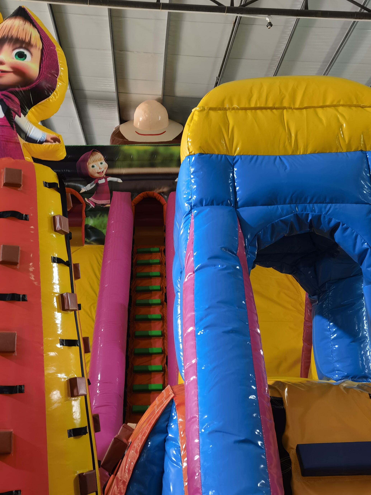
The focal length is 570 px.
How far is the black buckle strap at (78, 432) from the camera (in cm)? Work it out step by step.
Endpoints: (67, 433), (88, 430)
True span ≈ 15.3 cm
Apparent span = √((88 − 67)² + (433 − 430)²) = 21 px
Depth = focal length × true span / apparent span = 570 × 15.3 / 21 = 415.3 cm
